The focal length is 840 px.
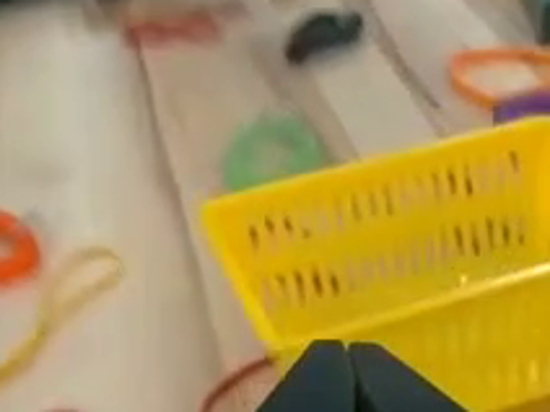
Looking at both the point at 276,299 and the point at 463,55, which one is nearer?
the point at 276,299

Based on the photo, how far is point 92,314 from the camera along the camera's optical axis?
0.37 metres

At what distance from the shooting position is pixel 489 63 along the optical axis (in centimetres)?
47.8

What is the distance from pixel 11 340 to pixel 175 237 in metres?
0.09

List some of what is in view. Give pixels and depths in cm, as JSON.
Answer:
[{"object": "table", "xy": [151, 320], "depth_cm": 35.9}]

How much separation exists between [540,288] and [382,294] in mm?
105

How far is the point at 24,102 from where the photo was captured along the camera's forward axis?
0.51 metres

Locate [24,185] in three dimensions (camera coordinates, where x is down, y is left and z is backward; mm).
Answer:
(-11, 133, -447)

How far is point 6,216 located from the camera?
419mm

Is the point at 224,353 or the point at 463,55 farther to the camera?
the point at 463,55

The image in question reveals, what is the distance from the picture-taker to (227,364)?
336mm

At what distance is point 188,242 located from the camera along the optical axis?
39.5 centimetres

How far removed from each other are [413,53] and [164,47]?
159mm

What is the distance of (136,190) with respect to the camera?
43.2cm

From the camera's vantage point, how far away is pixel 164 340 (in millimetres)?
349

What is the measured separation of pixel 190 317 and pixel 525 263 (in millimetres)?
144

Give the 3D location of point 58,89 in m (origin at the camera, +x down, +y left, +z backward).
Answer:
(-0.072, 0.134, -0.522)
